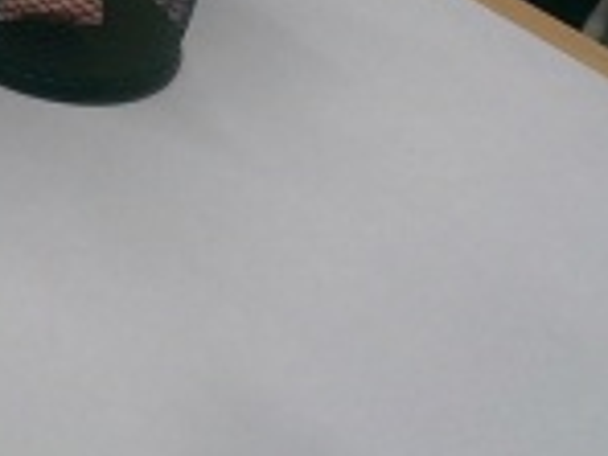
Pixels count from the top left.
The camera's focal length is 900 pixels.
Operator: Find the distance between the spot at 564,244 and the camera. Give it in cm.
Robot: 29.8 cm
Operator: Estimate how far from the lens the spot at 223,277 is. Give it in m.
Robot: 0.229 m
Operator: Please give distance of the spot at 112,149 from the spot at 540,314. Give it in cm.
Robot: 13.2 cm
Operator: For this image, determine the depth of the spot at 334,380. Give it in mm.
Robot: 217 mm
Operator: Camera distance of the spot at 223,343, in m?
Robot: 0.213 m
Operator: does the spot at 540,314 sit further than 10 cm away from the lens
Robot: yes
